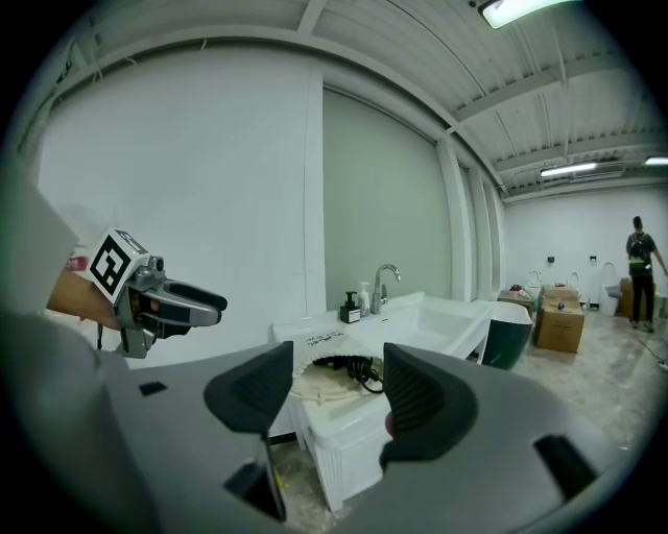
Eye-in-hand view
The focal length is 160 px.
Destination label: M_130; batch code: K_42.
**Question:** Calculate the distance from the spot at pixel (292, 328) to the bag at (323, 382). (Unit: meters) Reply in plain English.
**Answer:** The spot at pixel (292, 328) and the bag at (323, 382) sit about 0.339 m from each other.

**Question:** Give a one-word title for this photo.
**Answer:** Workspace

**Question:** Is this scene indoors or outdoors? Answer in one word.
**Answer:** Indoors

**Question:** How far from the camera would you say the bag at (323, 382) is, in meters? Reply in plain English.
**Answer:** The depth at the bag at (323, 382) is 0.316 m.

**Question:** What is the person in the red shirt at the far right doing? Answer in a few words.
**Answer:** The shirt is dark, not red; they're standing.

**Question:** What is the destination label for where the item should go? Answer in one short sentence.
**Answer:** The destination label is M_130.

